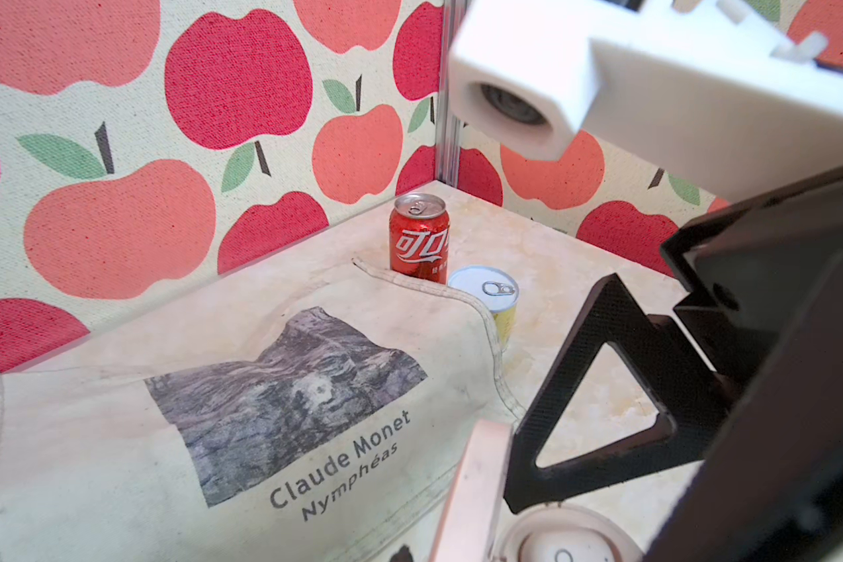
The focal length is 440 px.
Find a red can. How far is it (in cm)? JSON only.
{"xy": [420, 216], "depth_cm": 45.1}
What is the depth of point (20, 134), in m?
0.394
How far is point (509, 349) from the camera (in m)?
0.484
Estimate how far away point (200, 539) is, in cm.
24.4
